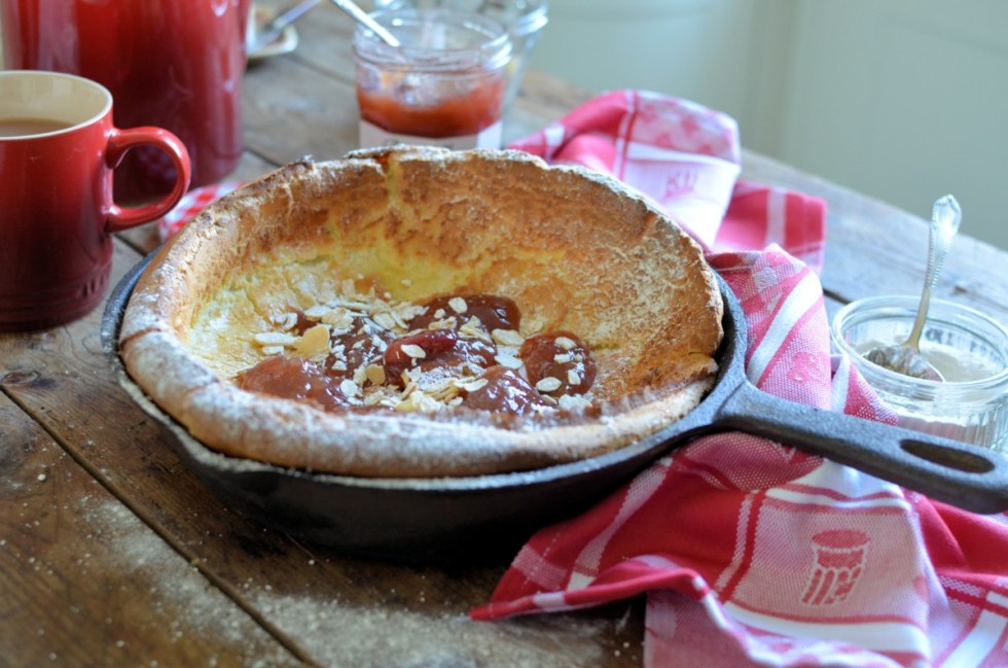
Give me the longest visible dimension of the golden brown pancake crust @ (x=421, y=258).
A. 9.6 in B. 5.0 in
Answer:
A
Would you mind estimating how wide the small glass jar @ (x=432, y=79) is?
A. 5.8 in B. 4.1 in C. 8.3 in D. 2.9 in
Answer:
D
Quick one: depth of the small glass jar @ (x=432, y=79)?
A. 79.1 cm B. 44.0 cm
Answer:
A
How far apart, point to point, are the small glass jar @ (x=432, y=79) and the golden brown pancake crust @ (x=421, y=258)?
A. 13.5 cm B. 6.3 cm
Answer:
A
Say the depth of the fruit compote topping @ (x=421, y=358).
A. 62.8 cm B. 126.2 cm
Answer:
A
